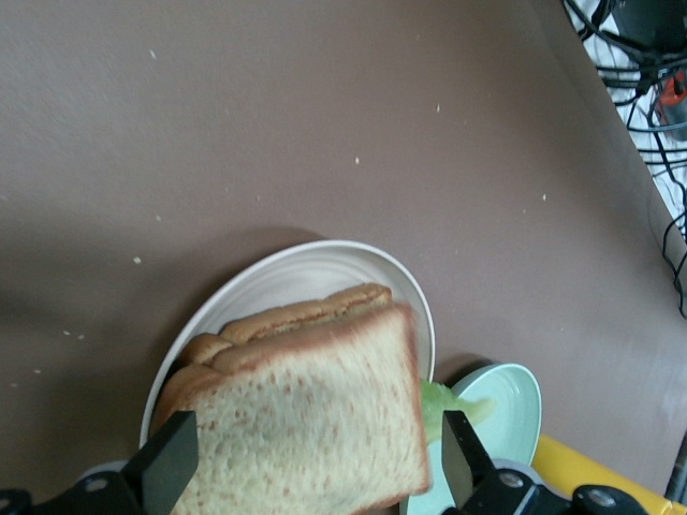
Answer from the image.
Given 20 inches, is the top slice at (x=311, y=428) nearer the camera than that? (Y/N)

Y.

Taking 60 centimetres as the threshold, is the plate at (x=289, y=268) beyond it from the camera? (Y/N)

N.

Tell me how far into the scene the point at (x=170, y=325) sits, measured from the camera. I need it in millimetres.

About 216 millimetres.

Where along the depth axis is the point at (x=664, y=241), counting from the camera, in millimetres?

About 648 millimetres.

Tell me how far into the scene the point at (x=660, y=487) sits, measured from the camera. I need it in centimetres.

About 100.1 centimetres.

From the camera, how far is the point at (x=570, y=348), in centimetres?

About 52.6 centimetres.

